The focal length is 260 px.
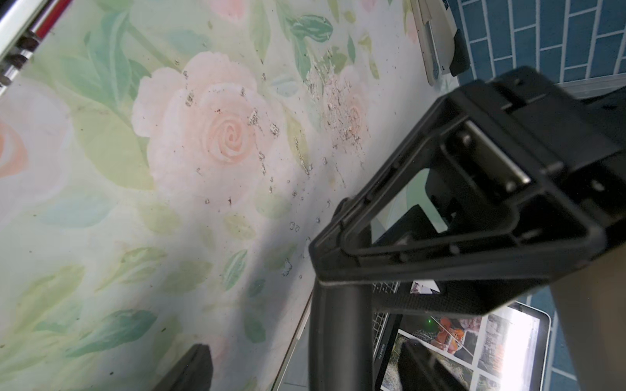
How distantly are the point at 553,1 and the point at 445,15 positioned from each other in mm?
243

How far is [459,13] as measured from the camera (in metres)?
0.571

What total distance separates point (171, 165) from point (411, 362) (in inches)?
7.17

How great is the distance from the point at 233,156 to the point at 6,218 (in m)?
0.138

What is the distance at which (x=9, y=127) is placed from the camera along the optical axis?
0.125m

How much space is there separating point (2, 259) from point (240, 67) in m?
0.191

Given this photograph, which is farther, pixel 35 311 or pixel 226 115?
pixel 226 115

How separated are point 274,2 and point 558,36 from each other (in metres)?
0.612

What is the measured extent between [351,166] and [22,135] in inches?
11.97

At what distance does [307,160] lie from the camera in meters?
0.291

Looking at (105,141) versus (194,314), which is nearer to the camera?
(105,141)

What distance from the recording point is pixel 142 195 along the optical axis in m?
0.172

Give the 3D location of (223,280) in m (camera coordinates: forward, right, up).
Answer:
(0.225, -0.079, -0.071)

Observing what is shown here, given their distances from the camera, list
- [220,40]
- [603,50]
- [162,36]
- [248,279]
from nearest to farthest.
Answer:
[162,36], [220,40], [248,279], [603,50]

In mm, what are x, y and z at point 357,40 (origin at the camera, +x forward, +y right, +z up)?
(341, 56, 183)

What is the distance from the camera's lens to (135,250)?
6.76 inches

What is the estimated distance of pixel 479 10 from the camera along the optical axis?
1.815ft

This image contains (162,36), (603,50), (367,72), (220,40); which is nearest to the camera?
(162,36)

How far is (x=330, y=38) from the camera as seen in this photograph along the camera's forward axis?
302 millimetres

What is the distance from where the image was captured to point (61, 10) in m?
0.137

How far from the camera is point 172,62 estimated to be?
18.0 cm

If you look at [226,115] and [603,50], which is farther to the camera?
[603,50]

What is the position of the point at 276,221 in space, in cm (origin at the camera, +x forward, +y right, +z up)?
(26.5, -3.8, -2.5)
